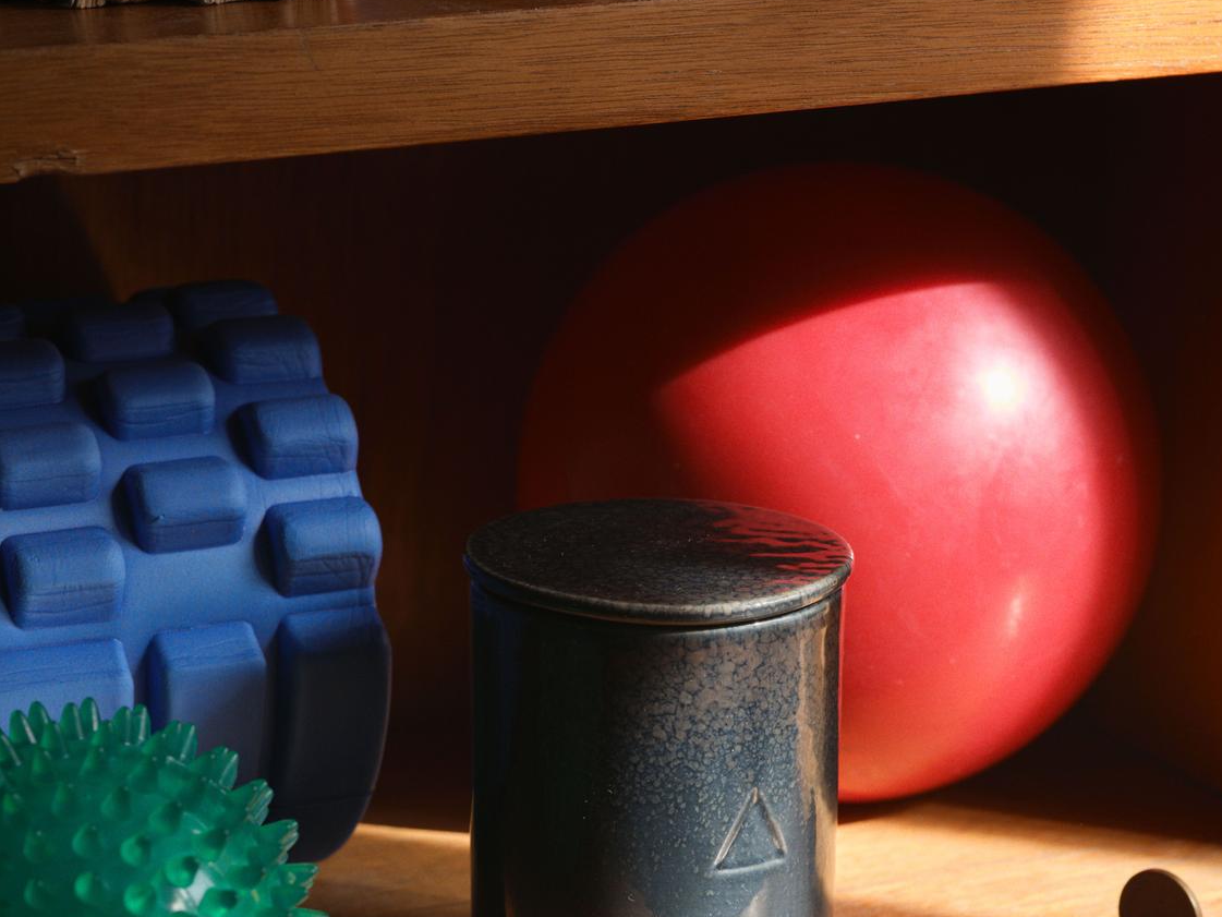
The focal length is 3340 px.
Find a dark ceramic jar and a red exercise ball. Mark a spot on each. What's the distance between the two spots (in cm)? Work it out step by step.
Dark ceramic jar: pixel (654, 763), depth ≈ 78.6 cm
Red exercise ball: pixel (881, 435), depth ≈ 85.7 cm
Gap in the image plane ≈ 10.2 cm
Depth gap = 85.7 − 78.6 = 7.1 cm
Distance = √(gap in the image plane² + depth gap²) = √(10.2² + 7.1²) = 12.4 cm
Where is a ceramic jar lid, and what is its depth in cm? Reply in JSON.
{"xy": [658, 559], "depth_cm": 80.0}
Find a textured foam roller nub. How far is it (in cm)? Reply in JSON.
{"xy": [63, 576], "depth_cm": 82.4}
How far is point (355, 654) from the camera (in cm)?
86.3
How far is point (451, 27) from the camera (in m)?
0.770
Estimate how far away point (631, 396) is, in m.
0.875
